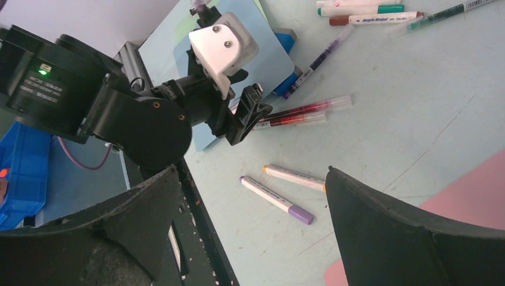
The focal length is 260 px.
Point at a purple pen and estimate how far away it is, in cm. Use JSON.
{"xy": [342, 36], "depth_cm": 36.8}
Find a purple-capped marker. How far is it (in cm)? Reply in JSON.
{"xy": [292, 208], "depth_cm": 32.6}
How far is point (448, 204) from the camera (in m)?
0.25
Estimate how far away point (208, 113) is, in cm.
29.9
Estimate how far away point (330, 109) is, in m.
0.35
